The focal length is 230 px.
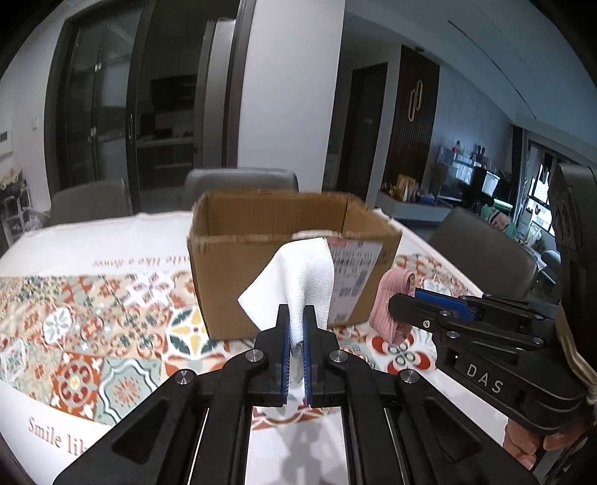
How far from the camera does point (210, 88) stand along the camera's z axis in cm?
116.0

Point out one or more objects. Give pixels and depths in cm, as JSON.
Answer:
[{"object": "white cloth", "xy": [299, 276], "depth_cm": 14.1}]

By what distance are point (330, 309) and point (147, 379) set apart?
0.249 meters

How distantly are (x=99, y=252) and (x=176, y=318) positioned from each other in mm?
322

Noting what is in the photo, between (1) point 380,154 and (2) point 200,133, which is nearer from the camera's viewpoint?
(2) point 200,133

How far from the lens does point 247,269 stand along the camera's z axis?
0.219 metres

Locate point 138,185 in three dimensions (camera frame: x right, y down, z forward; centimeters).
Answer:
(-110.2, -48.1, 128.3)

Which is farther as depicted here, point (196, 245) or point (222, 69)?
point (222, 69)

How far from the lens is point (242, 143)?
50.12 inches

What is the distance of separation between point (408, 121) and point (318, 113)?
1607mm

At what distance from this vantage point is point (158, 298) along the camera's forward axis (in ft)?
1.046

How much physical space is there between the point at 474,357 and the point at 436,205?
9.666 ft

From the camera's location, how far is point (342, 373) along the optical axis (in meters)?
0.069

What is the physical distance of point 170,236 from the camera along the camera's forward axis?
488 mm

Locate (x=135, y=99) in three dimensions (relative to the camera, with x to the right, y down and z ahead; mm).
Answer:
(-1036, -996, 949)

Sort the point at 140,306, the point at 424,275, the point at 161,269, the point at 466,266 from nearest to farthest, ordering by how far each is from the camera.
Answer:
1. the point at 140,306
2. the point at 161,269
3. the point at 424,275
4. the point at 466,266

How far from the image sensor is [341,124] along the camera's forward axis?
10.546 feet

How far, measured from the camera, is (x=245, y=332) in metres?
0.271
